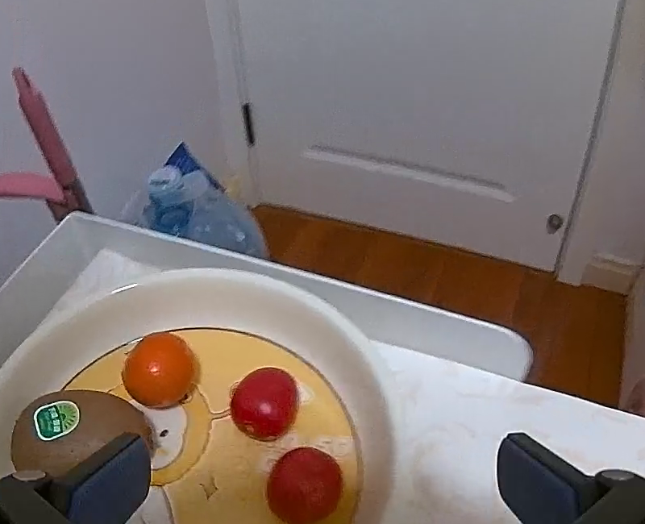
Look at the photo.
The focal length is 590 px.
what depth is the red fruits at (264, 402) at
Give it in cm.

25.7

Give me the depth of the surface at (462, 234). Give it in cm.

139.3

I need to know which of the kiwi and the surface at (106, 135) is farther from the camera.

surface at (106, 135)

